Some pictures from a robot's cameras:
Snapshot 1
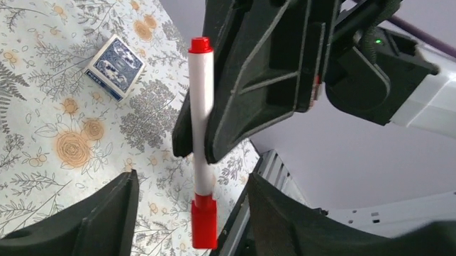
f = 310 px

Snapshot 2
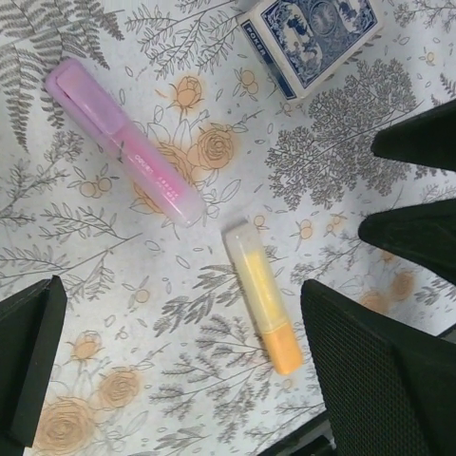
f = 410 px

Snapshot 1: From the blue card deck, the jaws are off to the right as seen in the photo.
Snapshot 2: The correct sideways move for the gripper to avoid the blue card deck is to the left.
